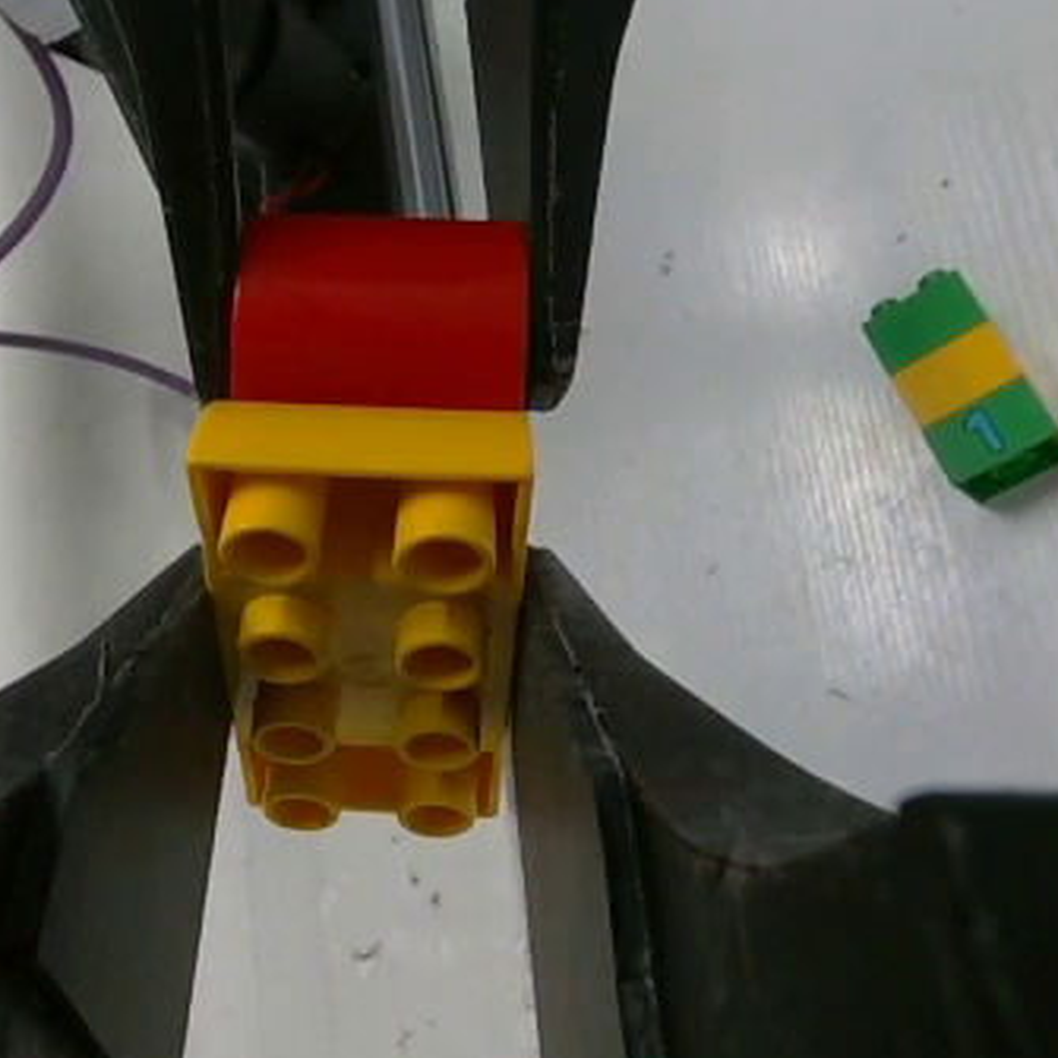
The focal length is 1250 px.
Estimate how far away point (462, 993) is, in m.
0.43
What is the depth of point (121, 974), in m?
0.09
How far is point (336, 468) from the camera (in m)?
0.12
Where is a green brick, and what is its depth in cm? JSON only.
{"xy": [999, 440], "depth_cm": 34.4}
